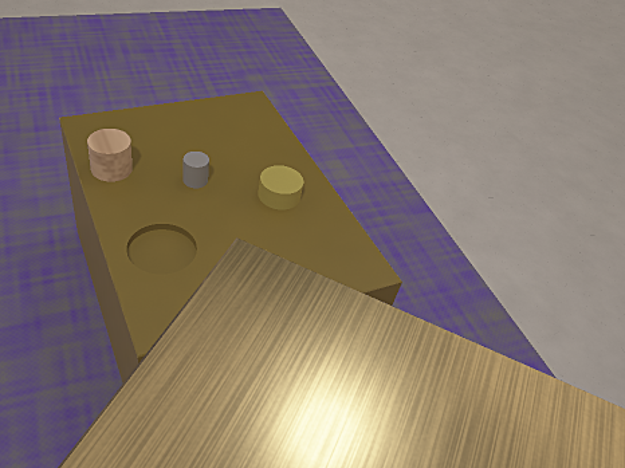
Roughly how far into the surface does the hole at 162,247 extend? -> 3 millimetres.
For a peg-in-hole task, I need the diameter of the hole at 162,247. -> 27 millimetres.
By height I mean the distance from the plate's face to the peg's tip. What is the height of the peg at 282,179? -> 9 millimetres.
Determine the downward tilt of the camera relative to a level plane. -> 44 deg.
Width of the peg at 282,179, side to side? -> 18 millimetres.
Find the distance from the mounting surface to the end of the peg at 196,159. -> 11 millimetres.
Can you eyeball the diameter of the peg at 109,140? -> 17 millimetres.
